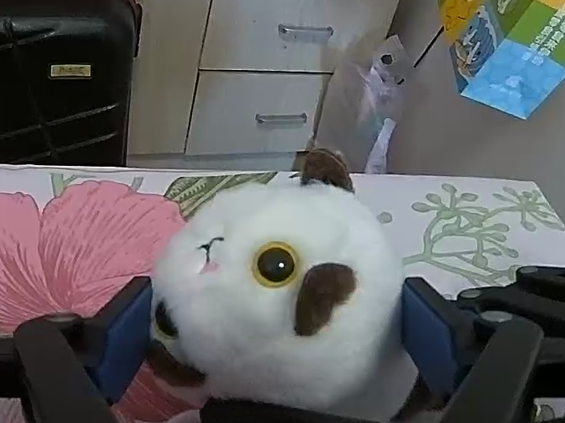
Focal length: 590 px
Question: Which way in the image, up or down, should the robot move the round white plush toy to put it at the cupboard drawers at (289, 60)?
Answer: up

Question: The round white plush toy doesn't move. Which way, right or left, does the colourful bag at (518, 21) need to travel in the image to reach it?
Answer: left

Question: When the colourful bag at (518, 21) is the comparison point, does the cupboard drawers at (289, 60) sit farther from the camera or closer to it?
Answer: farther

